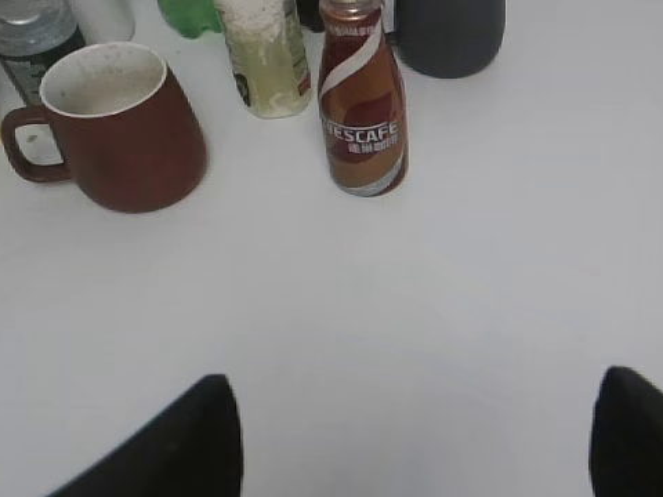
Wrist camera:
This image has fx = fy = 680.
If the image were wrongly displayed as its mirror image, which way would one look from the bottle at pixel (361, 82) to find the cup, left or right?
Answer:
right
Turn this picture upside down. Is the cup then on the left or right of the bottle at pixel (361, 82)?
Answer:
right
